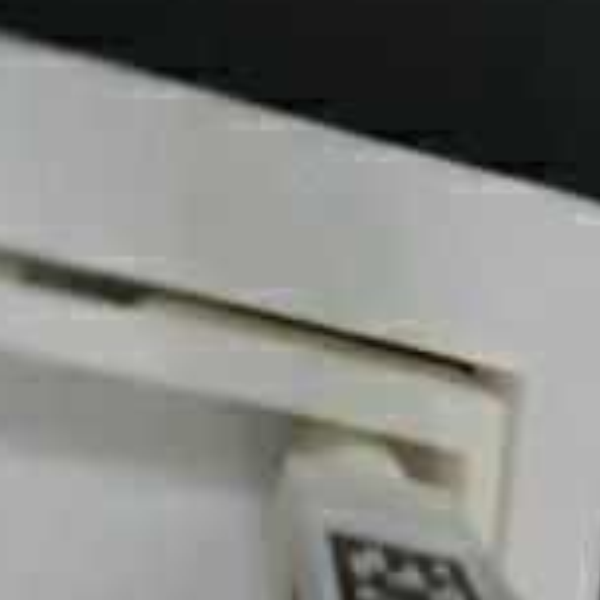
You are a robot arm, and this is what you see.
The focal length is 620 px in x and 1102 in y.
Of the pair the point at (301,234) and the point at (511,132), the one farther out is the point at (511,132).
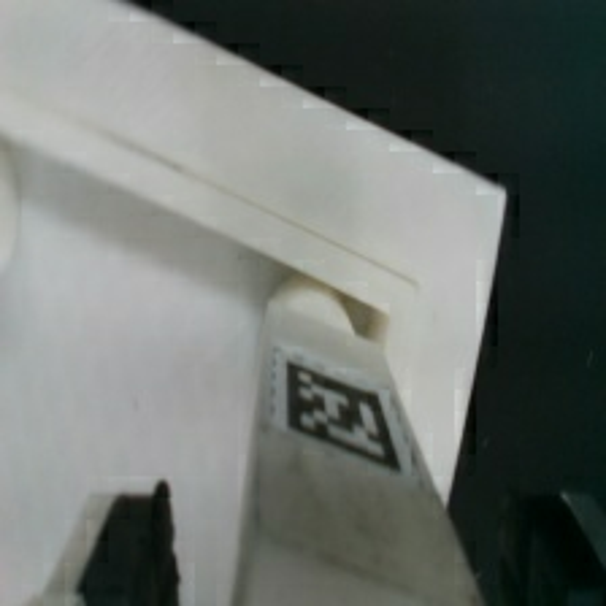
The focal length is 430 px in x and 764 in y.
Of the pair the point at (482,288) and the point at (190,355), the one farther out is the point at (190,355).
